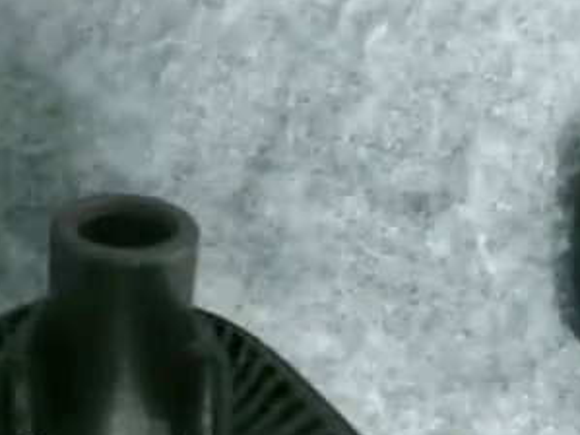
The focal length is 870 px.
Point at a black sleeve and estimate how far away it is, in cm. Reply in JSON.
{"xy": [125, 284], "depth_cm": 10.1}
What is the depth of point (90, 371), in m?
0.106
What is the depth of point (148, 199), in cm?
11.5
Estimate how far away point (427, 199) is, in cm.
16.8
